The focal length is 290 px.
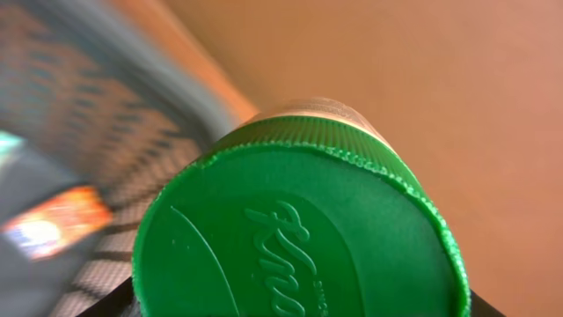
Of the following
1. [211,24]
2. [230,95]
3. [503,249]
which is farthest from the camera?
[503,249]

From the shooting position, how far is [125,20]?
0.611 feet

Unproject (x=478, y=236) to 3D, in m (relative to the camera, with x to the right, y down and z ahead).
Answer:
(0.461, 0.181, 0.666)

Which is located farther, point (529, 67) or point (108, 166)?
point (529, 67)

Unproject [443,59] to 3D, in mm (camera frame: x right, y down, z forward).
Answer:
(236, -146, 414)

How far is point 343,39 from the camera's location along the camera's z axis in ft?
1.463

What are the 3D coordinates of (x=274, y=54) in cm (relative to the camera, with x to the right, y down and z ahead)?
(-1.3, -18.8, 51.2)

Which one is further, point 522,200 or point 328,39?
point 522,200

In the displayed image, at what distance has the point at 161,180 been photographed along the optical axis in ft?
0.898

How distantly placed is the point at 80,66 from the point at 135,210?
153 mm

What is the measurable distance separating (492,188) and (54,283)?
0.704 metres

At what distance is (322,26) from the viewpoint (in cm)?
44.5

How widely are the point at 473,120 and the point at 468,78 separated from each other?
7.8cm

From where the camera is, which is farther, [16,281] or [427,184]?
[427,184]

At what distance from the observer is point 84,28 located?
0.591 feet

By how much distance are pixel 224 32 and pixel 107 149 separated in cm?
33.3

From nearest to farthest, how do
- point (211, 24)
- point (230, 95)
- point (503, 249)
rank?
point (211, 24) < point (230, 95) < point (503, 249)

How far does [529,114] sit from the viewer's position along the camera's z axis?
42.6cm

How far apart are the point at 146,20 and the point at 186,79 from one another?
41.2 cm

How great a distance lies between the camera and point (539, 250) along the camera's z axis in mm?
626

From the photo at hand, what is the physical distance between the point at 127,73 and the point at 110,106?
4.5 cm

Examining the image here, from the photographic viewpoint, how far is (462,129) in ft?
1.579

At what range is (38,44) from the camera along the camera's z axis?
199 mm
